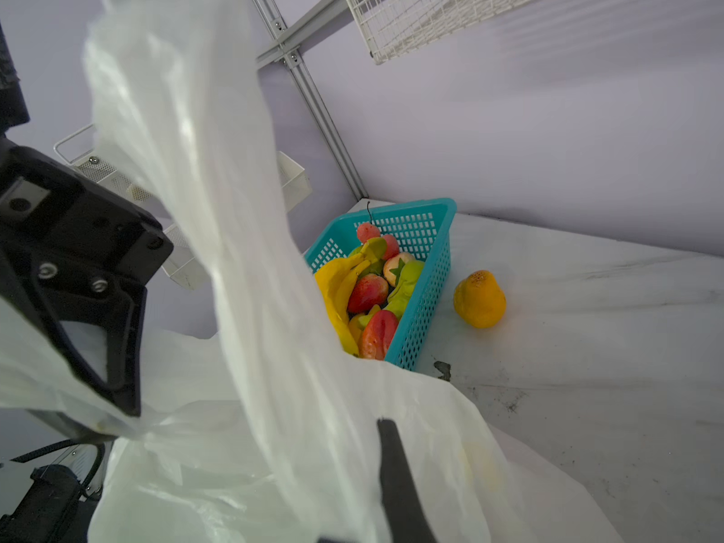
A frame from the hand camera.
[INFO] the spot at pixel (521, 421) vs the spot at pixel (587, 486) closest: the spot at pixel (587, 486)
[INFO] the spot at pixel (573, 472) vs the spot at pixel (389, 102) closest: the spot at pixel (573, 472)
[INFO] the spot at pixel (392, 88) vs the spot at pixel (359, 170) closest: the spot at pixel (392, 88)
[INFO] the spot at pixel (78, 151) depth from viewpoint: 56 cm
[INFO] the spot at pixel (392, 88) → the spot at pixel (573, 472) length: 57 cm
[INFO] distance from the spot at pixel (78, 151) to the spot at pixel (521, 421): 79 cm
